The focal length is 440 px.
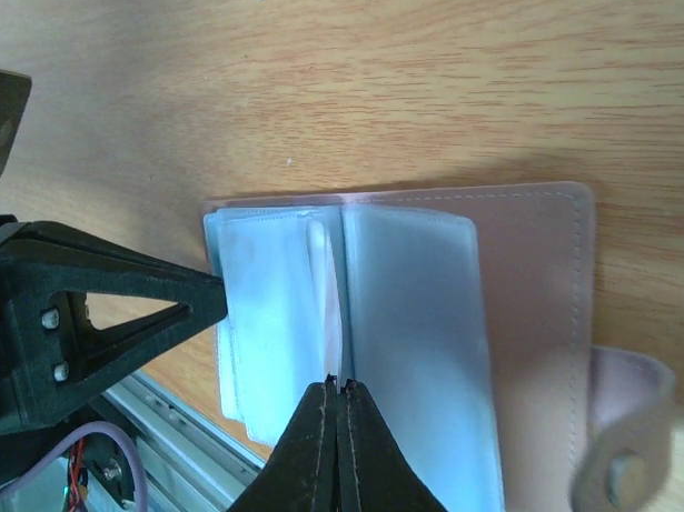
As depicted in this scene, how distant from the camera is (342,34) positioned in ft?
0.455

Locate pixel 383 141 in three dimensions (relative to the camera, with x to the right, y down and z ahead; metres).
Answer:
(0.013, -0.036, 0.137)

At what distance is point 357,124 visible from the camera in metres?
0.141

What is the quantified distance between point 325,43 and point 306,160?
0.129ft

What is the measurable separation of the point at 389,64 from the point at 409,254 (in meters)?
0.057

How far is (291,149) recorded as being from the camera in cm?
16.1

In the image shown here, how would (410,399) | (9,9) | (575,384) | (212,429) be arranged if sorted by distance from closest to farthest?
(575,384)
(410,399)
(212,429)
(9,9)

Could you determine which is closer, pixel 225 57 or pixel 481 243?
pixel 481 243

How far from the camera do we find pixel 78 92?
10.38 inches

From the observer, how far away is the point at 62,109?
28.2cm

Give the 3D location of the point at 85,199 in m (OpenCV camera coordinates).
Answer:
(-0.170, -0.038, 0.284)

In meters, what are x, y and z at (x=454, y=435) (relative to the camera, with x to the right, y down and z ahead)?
(0.034, 0.054, 0.132)

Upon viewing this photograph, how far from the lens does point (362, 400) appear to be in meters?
0.082

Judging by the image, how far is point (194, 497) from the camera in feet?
0.856

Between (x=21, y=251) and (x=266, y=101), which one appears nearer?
(x=21, y=251)

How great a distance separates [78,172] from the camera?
283mm

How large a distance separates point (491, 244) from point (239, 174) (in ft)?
0.356

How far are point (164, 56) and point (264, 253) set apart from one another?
0.368ft

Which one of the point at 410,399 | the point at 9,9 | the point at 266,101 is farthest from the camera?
the point at 9,9

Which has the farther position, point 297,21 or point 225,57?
point 225,57

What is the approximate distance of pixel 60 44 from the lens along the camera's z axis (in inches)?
10.53

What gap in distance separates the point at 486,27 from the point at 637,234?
6.3cm

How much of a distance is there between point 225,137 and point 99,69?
11.9cm
